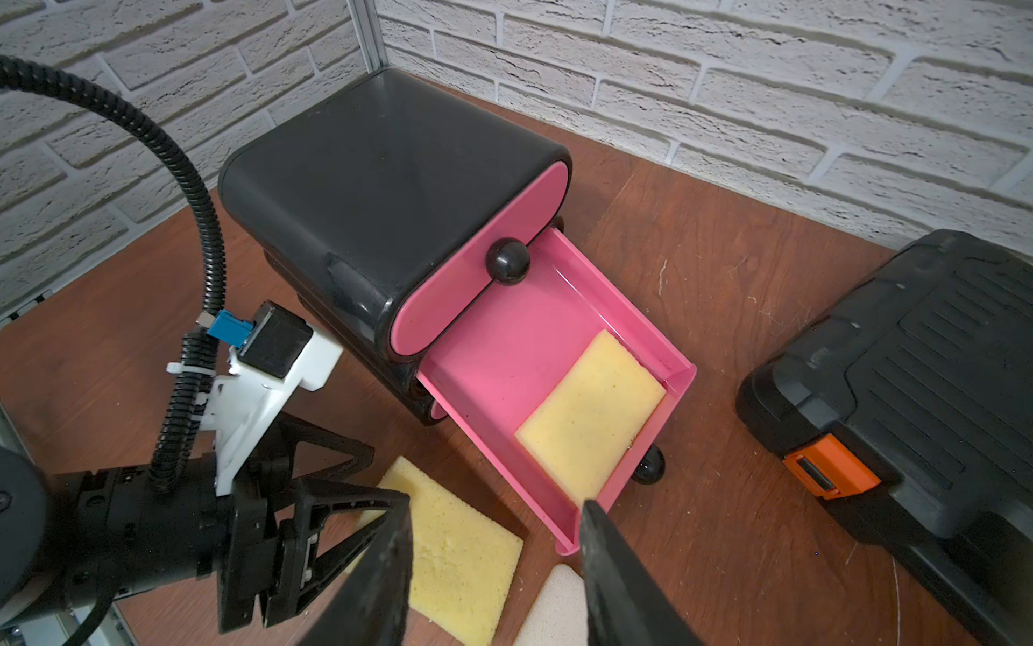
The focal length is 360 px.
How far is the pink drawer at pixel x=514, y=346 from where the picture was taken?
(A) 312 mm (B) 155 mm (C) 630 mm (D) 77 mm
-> (A)
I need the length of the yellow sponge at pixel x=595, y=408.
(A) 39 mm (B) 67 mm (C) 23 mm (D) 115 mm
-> (D)
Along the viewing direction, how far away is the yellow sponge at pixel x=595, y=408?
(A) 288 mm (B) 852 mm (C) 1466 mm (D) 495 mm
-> (A)
